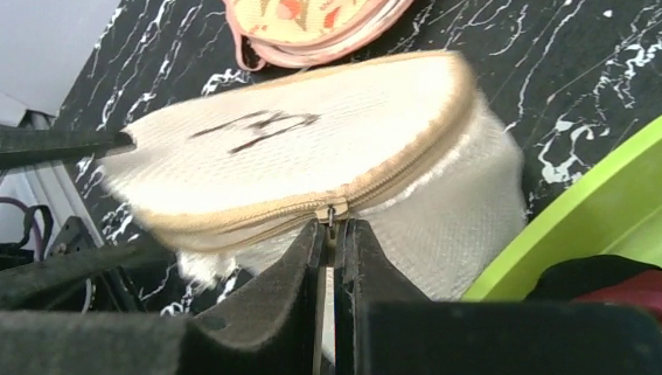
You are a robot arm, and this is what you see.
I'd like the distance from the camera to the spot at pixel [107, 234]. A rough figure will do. It's about 557 mm away.
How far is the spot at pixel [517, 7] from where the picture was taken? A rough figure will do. 328 mm.
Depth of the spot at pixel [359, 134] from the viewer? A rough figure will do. Roughly 158 mm.
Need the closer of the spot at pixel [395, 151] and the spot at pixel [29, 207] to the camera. the spot at pixel [395, 151]
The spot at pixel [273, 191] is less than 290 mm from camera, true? Yes
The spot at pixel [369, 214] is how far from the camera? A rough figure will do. Roughly 152 mm.
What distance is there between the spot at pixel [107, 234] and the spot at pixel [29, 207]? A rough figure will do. Around 170 mm, point to point.
